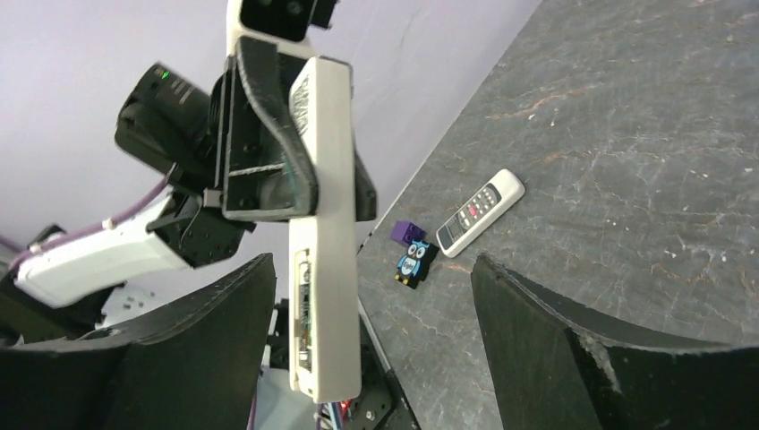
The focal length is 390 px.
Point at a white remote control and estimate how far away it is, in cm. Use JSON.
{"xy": [501, 192], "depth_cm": 48.5}
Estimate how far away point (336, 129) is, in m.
0.170
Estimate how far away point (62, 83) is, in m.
0.585
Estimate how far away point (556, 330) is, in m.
0.079
